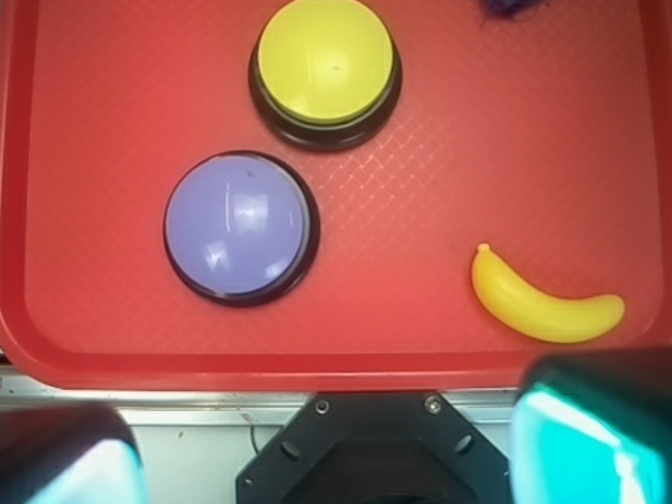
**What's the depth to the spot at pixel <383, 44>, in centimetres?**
25.8 cm

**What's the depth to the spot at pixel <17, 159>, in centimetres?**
27.8 cm

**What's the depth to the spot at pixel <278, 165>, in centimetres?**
26.3 cm

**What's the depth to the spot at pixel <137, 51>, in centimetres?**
29.1 cm

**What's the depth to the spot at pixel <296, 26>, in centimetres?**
25.7 cm

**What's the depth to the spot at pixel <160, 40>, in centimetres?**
29.2 cm

